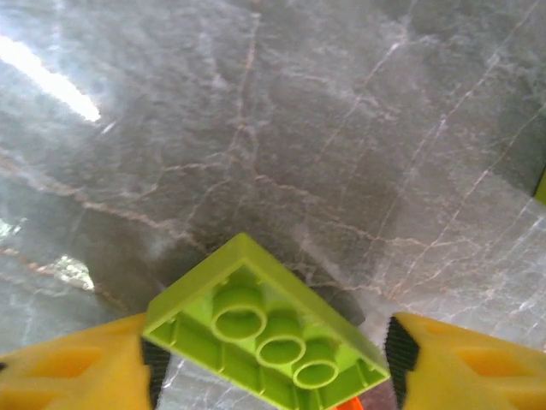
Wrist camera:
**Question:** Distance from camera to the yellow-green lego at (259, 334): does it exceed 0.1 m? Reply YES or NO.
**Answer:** NO.

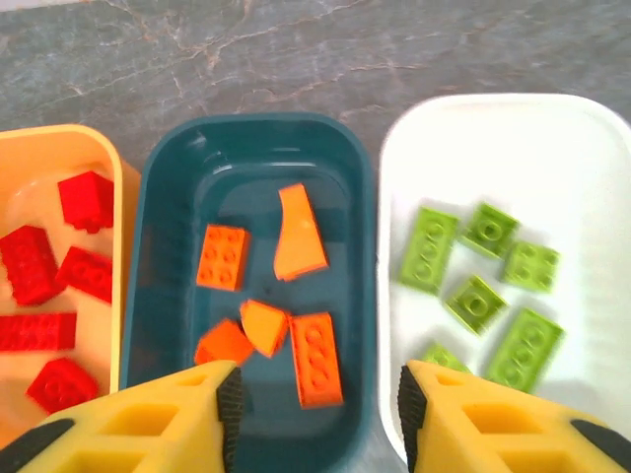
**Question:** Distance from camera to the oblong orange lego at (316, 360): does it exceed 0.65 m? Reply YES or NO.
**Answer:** NO.

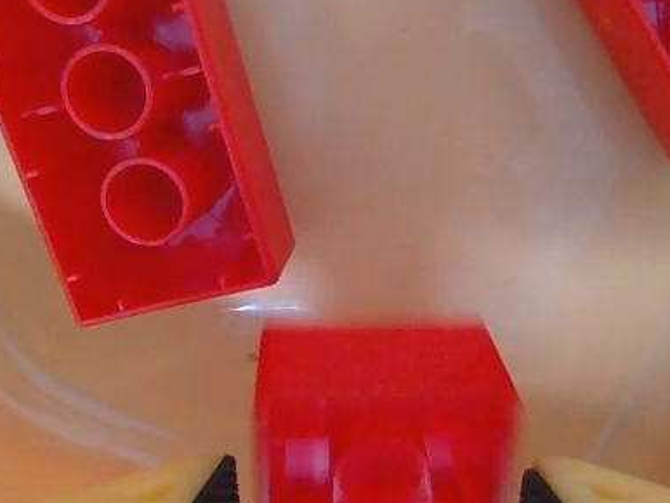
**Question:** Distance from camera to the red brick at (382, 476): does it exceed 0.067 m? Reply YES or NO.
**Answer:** YES.

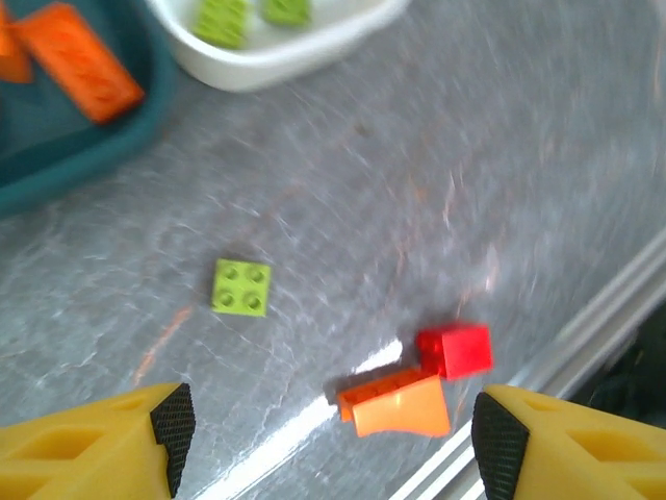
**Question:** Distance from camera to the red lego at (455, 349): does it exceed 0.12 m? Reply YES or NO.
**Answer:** YES.

